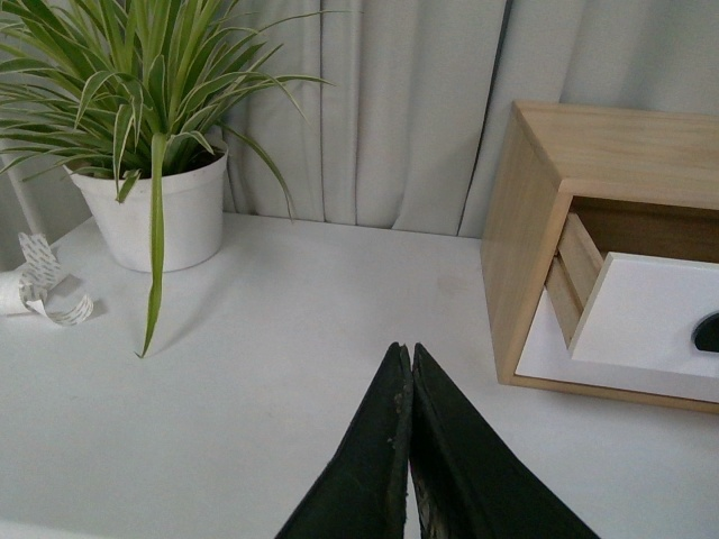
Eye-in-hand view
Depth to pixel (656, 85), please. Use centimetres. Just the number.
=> 51.7
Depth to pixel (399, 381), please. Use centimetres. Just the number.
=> 8.2
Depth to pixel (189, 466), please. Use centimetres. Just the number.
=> 34.9
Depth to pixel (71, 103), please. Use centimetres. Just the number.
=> 45.5
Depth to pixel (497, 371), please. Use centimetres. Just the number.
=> 44.1
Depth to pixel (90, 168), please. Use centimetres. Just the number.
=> 43.2
